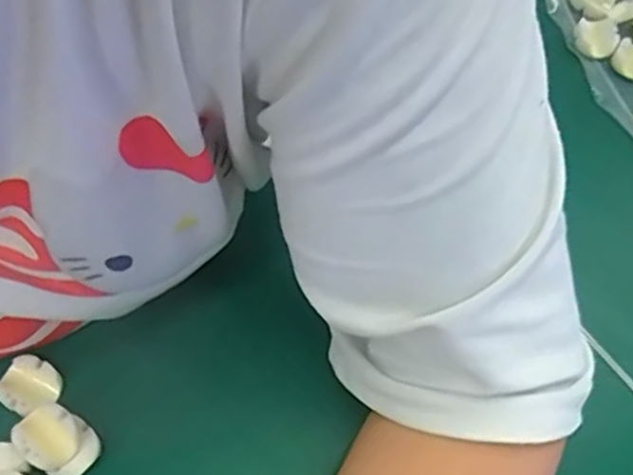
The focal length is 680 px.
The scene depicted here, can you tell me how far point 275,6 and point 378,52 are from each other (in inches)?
1.05

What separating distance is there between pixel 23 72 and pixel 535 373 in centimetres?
19.4

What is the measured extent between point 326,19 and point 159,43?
4.3 centimetres

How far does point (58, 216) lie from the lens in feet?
0.732

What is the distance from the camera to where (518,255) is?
0.224 m

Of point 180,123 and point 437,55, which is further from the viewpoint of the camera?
point 180,123

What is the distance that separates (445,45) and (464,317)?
0.093m

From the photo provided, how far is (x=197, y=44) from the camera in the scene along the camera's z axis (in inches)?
6.61

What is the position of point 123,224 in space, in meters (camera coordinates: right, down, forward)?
(-0.066, -0.004, 0.234)

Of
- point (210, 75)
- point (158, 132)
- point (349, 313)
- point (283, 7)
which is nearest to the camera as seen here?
point (283, 7)

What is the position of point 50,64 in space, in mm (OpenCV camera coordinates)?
(-69, -45, 177)

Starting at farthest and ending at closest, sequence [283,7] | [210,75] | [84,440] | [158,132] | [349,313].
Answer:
[84,440]
[349,313]
[158,132]
[210,75]
[283,7]

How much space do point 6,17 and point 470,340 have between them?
0.545 ft

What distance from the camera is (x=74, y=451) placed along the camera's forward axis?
0.966ft

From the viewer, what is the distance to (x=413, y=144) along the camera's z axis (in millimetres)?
191

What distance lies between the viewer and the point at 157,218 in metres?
0.238

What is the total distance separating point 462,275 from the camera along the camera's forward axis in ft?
0.723

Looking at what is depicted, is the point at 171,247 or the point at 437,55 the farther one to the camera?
the point at 171,247

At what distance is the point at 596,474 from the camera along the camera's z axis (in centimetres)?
35.1

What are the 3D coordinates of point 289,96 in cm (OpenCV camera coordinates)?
(-0.7, -3.7, 17.9)

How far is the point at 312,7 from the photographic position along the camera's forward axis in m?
0.156

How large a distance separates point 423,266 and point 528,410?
7.5cm

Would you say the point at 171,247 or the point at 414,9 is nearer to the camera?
the point at 414,9
